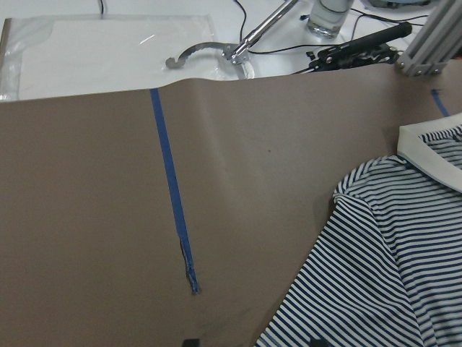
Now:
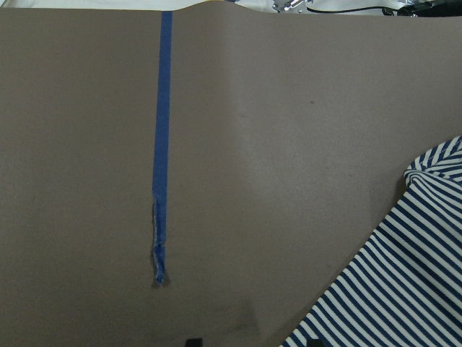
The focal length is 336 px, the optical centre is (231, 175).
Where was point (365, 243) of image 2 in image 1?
[314, 245]
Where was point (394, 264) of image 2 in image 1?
[332, 255]
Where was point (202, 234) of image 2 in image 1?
[215, 256]
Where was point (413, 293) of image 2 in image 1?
[344, 271]
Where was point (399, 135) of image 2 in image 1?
[327, 168]
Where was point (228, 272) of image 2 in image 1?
[235, 278]
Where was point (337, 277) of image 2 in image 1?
[300, 269]
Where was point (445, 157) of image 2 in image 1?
[356, 179]
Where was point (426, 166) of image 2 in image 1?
[345, 189]
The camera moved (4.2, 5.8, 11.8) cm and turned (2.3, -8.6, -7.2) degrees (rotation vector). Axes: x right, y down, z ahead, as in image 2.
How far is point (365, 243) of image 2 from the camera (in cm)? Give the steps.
Same point in image 1: (314, 245)
Lens distortion: small
Corrected for the turn = (314, 245) rotated by (-2.3, 8.6, 7.2) degrees = (360, 277)
Shift in y = 277 − 243 = 34 px
Pixels from centre = 277 − 175 = 102 px
Depth = (focal length × move down − pixels from centre × move ahead) / shift = (336 × 5.8 − 102 × 11.8) / 34 = (1948.8 − 1203.6) / 34 = 745.2 / 34 = 21.9 cm
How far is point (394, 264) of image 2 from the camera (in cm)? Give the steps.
Same point in image 1: (332, 255)
Lens distortion: small
Corrected for the turn = (332, 255) rotated by (-2.3, 8.6, 7.2) degrees = (379, 291)
Shift in y = 291 − 264 = 27 px
Pixels from centre = 291 − 175 = 116 px
Depth = (focal length × move down − pixels from centre × move ahead) / shift = (336 × 5.8 − 116 × 11.8) / 27 = (1948.8 − 1368.8) / 27 = 580 / 27 = 21.5 cm
